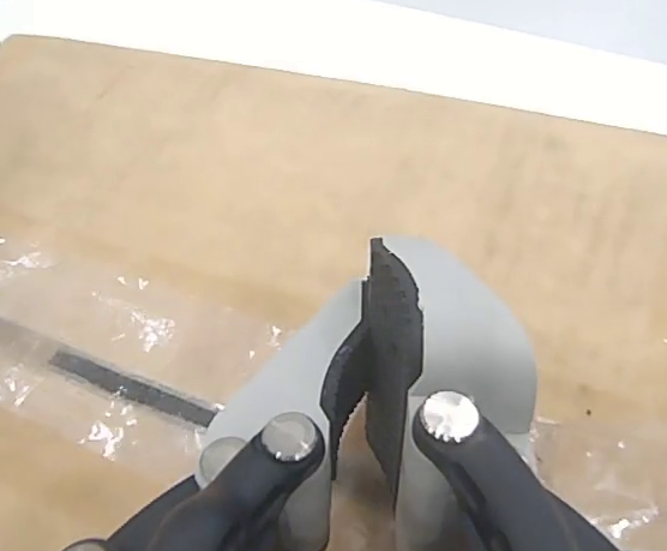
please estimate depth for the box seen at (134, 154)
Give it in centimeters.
Around 20.1 centimeters.
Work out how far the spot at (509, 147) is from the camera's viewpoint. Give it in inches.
Looks like 6.6 inches.
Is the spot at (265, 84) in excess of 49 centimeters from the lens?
No
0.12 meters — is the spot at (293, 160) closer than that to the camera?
No
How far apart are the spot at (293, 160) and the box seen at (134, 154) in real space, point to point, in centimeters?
Straight line: 5.7 centimeters.
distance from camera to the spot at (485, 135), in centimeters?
17.3 centimeters from the camera.
